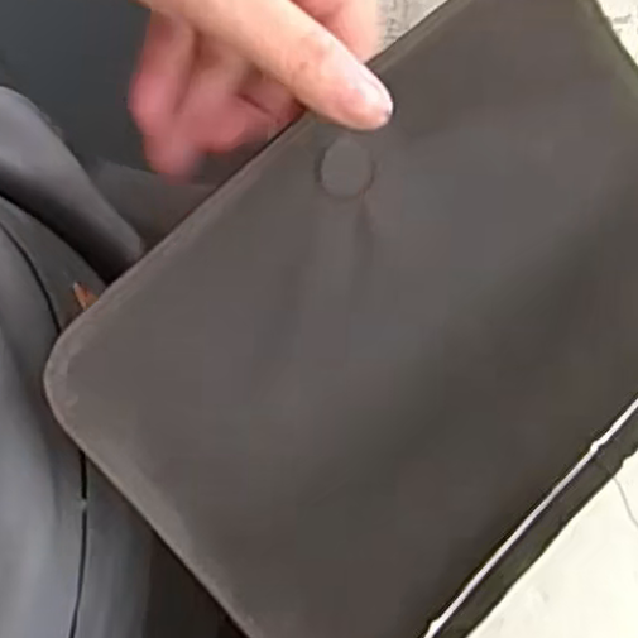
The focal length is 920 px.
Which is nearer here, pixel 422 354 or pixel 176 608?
pixel 422 354

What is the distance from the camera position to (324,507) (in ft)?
0.951

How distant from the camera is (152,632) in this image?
0.365 m

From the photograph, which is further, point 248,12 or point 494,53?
point 494,53

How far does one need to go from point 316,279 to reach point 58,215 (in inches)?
5.71

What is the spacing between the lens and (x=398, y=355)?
0.300 metres

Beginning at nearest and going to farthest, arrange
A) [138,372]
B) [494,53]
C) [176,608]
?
[138,372] < [494,53] < [176,608]

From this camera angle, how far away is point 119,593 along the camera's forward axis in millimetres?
323

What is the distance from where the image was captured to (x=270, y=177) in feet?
0.903

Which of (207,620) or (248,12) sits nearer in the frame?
(248,12)

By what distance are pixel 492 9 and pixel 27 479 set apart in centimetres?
20.9

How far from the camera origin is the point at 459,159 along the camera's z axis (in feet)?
0.979

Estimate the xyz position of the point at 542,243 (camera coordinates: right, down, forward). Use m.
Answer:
(0.075, -0.026, 0.308)

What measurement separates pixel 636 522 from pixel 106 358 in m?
0.172

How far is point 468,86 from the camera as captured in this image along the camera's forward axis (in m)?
0.296

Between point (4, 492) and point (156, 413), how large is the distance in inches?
1.87

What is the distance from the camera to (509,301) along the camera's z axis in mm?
307

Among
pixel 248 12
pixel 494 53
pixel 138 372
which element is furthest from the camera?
pixel 494 53

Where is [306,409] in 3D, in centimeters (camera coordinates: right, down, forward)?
(-0.4, 2.8, 29.3)

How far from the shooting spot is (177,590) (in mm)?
377

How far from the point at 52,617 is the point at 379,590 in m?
0.098

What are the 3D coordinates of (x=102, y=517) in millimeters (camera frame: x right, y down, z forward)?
(-72, 65, 309)

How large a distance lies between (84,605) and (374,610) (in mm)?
91
